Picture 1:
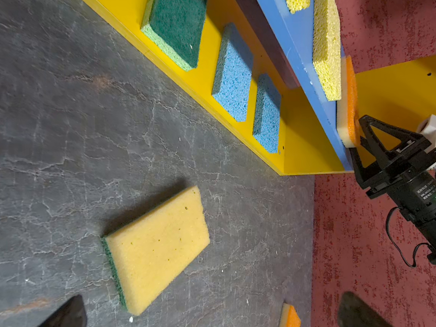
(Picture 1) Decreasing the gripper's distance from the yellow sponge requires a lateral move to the right.
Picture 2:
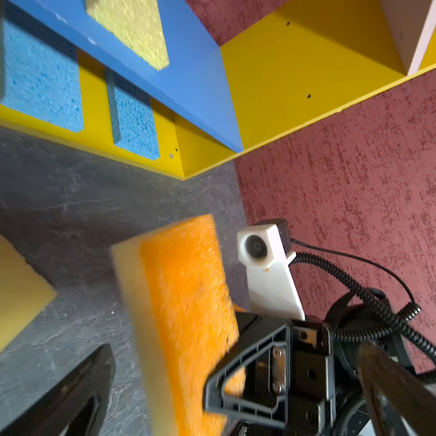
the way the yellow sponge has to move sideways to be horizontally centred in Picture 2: right.
